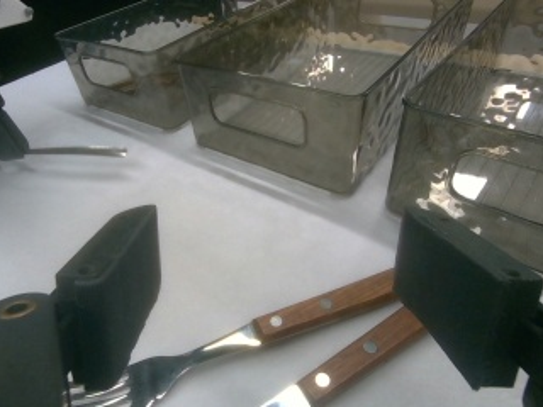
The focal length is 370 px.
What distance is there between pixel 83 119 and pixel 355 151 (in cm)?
29.4

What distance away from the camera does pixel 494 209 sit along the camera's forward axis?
0.653ft

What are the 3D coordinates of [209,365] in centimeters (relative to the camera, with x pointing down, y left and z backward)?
(8.0, 3.1, -17.9)

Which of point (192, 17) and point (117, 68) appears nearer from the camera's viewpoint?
point (117, 68)

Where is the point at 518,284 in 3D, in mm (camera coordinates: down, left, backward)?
(15, -45, -70)

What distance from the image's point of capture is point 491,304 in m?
0.07

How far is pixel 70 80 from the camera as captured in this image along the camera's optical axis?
45.5 centimetres

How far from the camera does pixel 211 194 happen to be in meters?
0.28

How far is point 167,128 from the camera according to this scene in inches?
13.58

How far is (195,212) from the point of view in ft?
0.86

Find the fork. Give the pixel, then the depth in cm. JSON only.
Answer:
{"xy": [284, 321], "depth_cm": 18.0}

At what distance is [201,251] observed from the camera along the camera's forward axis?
23.4cm

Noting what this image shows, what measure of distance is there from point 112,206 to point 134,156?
6.5cm

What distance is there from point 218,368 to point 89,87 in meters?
0.33

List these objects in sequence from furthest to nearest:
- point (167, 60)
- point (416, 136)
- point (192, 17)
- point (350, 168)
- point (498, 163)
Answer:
point (192, 17), point (167, 60), point (498, 163), point (350, 168), point (416, 136)

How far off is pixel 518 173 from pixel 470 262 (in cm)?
22.9

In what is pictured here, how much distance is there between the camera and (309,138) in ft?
0.81

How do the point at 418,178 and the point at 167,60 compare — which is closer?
the point at 418,178
